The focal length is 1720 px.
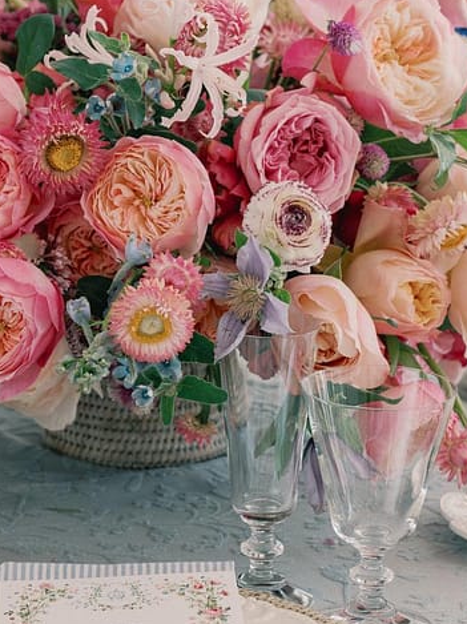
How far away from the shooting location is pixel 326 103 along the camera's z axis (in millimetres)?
991

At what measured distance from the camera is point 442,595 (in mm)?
1027

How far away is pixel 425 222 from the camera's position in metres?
1.01

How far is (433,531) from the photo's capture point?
112cm

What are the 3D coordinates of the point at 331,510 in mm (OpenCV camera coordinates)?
(53, 107, 949)

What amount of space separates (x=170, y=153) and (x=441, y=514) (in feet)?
1.08

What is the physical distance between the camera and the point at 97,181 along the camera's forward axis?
97cm

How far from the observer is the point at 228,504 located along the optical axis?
3.73 feet

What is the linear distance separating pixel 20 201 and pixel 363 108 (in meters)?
0.21

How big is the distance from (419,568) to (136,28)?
368 millimetres

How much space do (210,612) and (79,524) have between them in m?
0.22

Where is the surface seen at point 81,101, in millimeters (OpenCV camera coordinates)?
(-91, -125, 1017)

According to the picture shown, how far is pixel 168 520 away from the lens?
1.11m

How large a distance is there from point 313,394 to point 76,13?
0.31m

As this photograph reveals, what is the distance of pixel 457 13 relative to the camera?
113cm

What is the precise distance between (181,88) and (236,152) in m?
0.05

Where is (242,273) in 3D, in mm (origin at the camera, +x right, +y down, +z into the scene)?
(5, -21, 944)

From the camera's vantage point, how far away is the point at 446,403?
3.00ft
